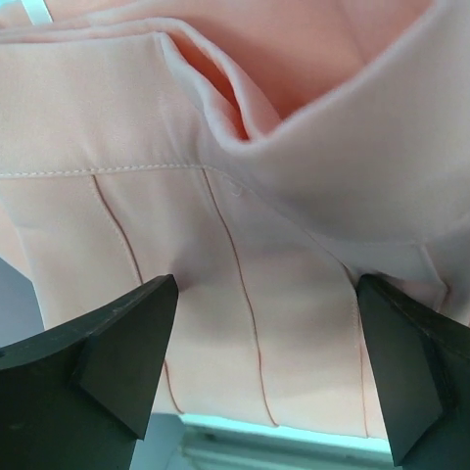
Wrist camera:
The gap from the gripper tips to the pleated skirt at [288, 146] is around 64 mm.
